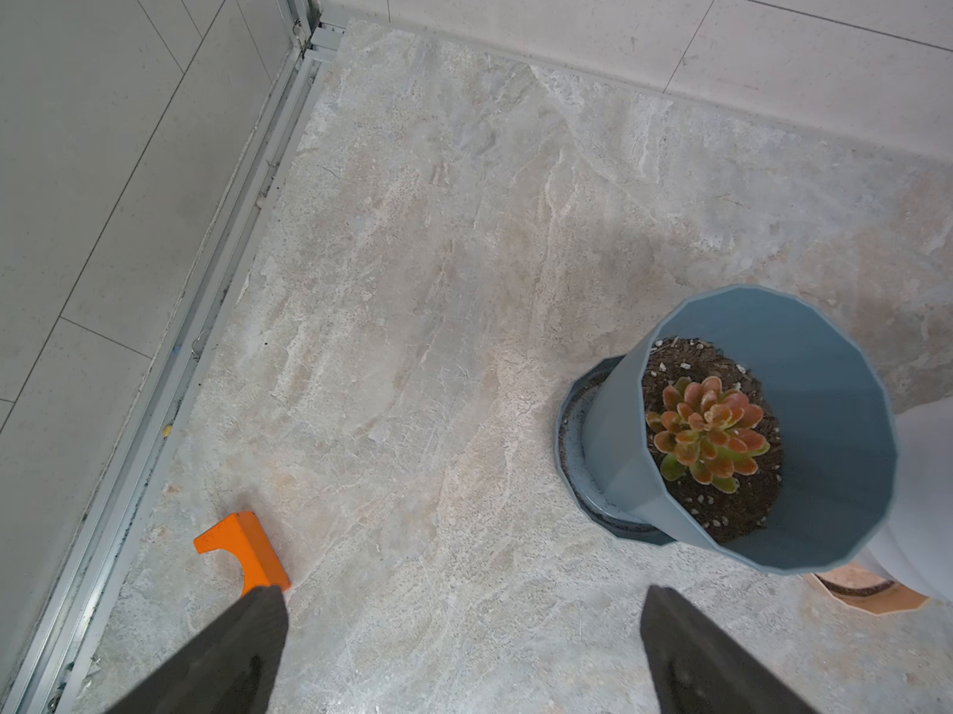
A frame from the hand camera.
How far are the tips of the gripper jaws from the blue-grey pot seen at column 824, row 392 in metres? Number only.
0.258

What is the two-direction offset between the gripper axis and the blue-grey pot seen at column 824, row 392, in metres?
0.213 to the right, then 0.027 down

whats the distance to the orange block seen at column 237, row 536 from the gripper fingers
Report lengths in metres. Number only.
0.226

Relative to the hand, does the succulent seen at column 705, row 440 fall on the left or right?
right

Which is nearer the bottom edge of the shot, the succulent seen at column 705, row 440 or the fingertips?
the fingertips

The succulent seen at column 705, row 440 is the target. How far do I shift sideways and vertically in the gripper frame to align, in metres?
0.140 to the right, then 0.048 down

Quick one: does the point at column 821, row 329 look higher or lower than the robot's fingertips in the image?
higher

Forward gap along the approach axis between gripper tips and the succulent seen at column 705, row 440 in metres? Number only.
0.128

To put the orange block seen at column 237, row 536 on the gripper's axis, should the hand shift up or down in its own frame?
down

